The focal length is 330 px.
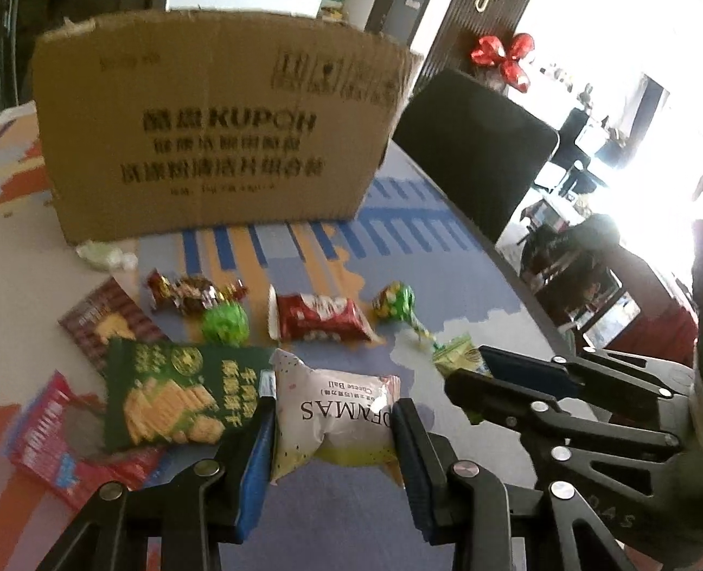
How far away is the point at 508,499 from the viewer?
0.205 feet

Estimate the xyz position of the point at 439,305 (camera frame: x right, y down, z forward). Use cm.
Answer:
(6.6, 1.4, 24.5)

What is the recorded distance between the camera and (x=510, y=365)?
149 mm

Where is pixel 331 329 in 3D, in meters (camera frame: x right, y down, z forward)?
(-0.011, 0.024, 0.182)

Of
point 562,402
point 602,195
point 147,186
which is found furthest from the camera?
point 602,195

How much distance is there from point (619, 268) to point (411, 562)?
22.49 inches

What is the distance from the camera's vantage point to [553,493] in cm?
5.8

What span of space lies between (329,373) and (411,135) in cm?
77.3

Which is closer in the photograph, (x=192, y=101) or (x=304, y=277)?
(x=192, y=101)

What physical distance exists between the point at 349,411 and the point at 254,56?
0.571ft

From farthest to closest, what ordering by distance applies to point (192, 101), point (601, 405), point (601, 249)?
point (601, 249) > point (192, 101) > point (601, 405)

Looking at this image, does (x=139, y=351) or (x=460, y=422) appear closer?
(x=139, y=351)

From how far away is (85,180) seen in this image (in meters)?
0.144

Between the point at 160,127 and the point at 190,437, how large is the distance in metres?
0.160

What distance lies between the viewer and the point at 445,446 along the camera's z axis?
88 millimetres

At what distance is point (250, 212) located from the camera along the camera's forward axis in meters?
0.227

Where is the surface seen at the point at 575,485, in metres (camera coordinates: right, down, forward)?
(0.073, 0.060, 0.073)

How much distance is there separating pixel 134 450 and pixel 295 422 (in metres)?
0.080

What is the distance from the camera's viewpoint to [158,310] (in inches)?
6.64

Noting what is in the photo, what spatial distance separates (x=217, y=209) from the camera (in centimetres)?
21.2

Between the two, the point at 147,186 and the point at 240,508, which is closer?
the point at 240,508

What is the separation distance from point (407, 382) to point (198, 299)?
129 millimetres

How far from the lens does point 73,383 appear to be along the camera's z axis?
0.404 ft
